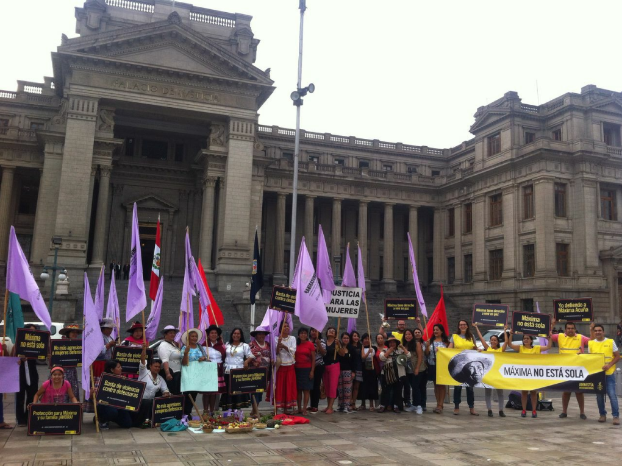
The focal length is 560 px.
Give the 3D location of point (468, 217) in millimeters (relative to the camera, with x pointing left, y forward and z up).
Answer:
(-13423, 47656, 1297)

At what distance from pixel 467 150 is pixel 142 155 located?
97.5 ft

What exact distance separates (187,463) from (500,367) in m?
7.92

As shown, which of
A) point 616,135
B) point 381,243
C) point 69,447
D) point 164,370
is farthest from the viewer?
point 381,243

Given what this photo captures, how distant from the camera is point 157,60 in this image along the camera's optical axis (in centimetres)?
3784

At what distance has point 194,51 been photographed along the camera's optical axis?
38.4 metres

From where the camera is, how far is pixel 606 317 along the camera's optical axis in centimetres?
3797

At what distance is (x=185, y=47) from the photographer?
38.2 metres

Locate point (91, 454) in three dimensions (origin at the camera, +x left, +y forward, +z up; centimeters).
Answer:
(337, 857, -339)

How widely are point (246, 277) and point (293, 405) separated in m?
25.8

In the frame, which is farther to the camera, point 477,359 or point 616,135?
point 616,135

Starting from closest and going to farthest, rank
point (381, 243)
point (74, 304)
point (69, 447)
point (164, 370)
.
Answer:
point (69, 447) < point (164, 370) < point (74, 304) < point (381, 243)

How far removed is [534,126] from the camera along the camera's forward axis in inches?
1700

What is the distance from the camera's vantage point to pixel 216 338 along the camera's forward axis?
11.8 meters

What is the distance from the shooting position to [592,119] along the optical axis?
135 ft

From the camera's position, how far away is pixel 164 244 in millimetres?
44219

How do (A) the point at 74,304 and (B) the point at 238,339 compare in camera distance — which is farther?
(A) the point at 74,304

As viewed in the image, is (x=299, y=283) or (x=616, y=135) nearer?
(x=299, y=283)

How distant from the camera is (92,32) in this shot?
40188 mm

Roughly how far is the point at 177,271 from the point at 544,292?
2669 centimetres

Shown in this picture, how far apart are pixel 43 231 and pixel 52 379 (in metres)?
29.5

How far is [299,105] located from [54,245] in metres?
18.6

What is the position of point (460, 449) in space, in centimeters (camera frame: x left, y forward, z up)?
(-251, 937, -363)
